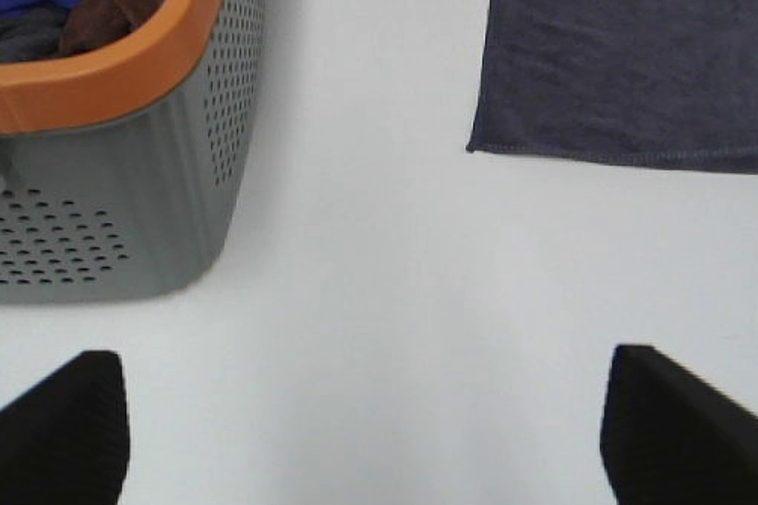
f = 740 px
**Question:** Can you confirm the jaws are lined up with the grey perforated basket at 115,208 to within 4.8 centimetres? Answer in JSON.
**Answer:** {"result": false}

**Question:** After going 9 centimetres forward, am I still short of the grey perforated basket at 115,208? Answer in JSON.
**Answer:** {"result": true}

